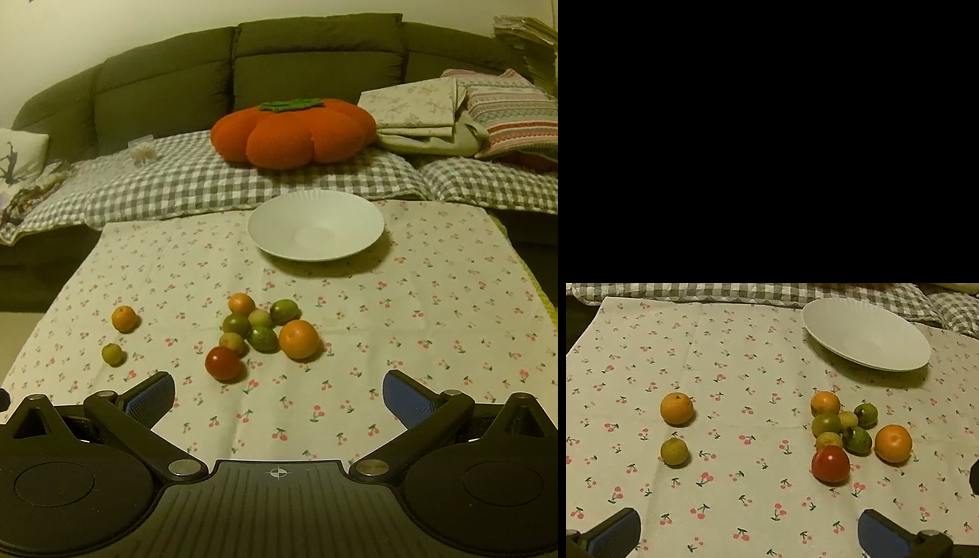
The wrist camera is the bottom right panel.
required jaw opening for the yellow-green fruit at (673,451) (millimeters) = 28
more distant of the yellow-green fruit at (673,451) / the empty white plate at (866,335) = empty white plate
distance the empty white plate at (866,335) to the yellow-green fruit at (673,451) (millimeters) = 388
